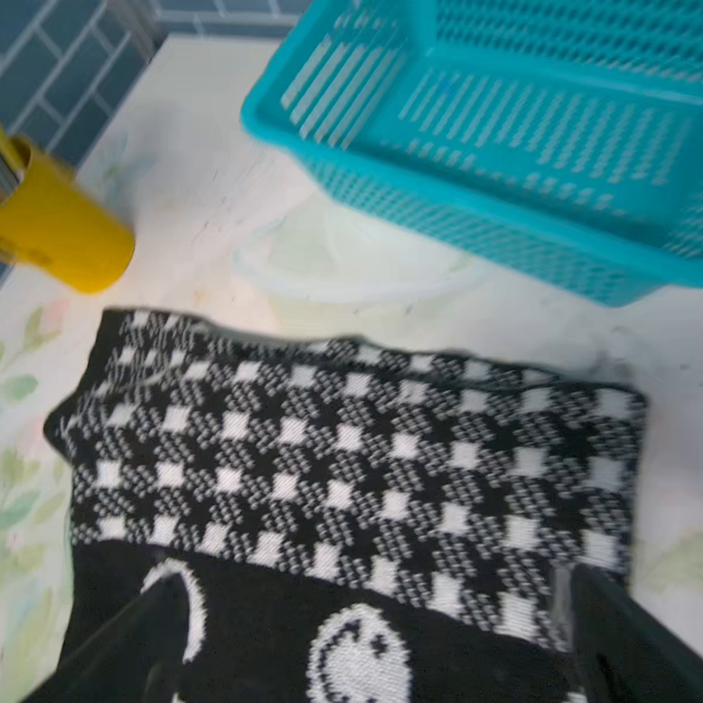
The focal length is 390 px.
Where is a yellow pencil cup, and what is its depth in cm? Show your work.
Position in the image: (47, 228)
Endpoints: (8, 262), (75, 185)
Span in the image = √((75 − 8)² + (262 − 185)²) = 102 px
Actual span ≈ 9.2 cm
Distance from the camera = focal length × actual span ÷ span in the image = 390 × 9.2 ÷ 102 = 35.2 cm
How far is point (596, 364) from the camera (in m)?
0.28
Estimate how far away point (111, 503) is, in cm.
32.0
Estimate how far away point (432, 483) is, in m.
0.28
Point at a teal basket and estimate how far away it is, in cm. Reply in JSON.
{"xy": [593, 140], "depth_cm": 33.8}
